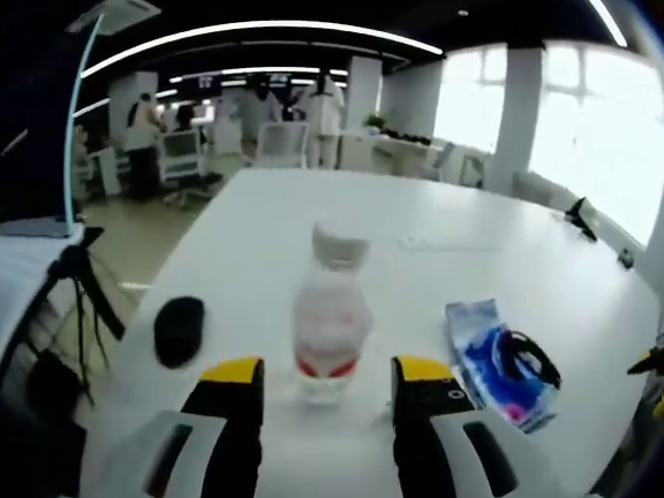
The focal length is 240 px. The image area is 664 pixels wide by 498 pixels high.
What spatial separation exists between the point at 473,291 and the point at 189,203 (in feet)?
9.728

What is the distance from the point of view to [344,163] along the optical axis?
312.4 centimetres

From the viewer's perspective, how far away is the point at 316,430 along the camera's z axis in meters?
0.177

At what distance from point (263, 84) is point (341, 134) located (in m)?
1.186

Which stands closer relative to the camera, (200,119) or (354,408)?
(354,408)

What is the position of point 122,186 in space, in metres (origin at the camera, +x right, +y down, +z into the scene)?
(-2.989, -0.918, 2.458)

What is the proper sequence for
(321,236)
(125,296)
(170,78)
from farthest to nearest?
(170,78), (125,296), (321,236)

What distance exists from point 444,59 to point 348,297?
543.5 centimetres

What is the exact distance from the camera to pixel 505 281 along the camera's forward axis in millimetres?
406

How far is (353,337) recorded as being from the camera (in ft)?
0.475

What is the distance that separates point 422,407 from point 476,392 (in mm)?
214

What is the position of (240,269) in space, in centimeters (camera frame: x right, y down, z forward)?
(-14.6, 3.2, 37.0)

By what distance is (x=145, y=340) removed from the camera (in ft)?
0.728

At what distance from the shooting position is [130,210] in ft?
7.532

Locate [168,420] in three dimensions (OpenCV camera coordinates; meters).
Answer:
(-0.051, 0.054, 0.050)

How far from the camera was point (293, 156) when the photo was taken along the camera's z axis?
6.207ft

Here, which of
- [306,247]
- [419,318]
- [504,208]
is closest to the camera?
[419,318]

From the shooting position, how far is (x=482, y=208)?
818mm

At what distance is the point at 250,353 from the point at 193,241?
29.0 cm

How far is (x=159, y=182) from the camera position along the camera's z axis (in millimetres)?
2352

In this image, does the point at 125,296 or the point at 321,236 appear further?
the point at 125,296

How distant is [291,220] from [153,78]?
4755mm

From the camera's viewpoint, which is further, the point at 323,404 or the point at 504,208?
the point at 504,208
